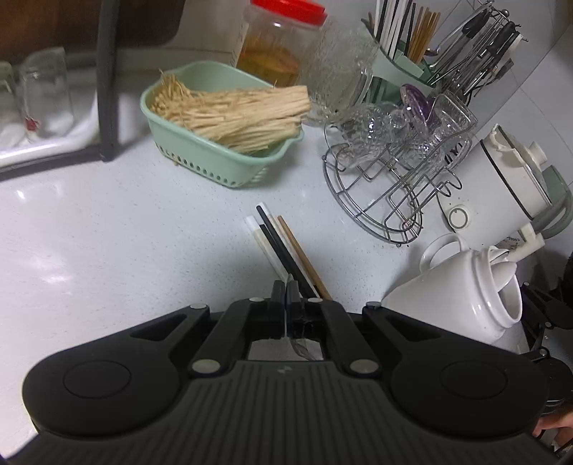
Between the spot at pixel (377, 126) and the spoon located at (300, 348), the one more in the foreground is the spoon located at (300, 348).
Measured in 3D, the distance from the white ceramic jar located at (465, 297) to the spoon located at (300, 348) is 13 cm.
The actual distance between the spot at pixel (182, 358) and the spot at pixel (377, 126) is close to 27 cm.
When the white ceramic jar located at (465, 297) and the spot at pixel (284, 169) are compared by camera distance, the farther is the spot at pixel (284, 169).
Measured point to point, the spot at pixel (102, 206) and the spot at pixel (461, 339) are 24 cm apart.
